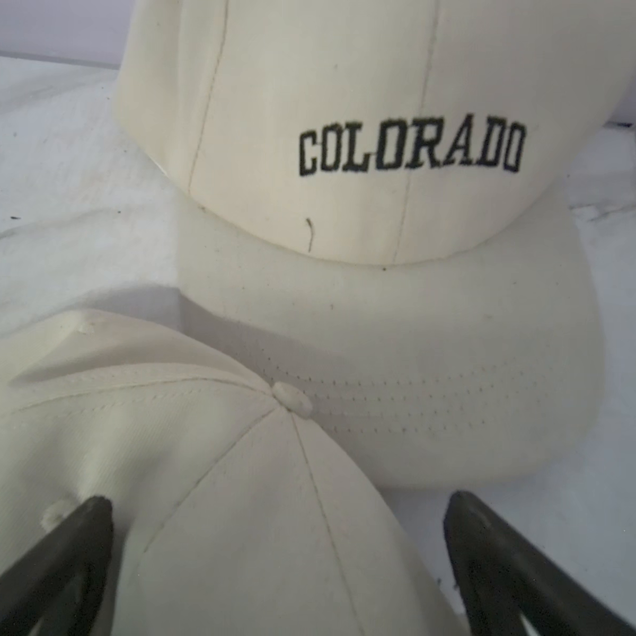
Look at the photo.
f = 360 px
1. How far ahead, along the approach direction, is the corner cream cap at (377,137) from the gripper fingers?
It's 6.2 cm.
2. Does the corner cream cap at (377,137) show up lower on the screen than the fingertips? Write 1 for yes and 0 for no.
0.
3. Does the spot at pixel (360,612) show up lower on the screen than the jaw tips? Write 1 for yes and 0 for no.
1.
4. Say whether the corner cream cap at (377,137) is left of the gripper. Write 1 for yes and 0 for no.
0
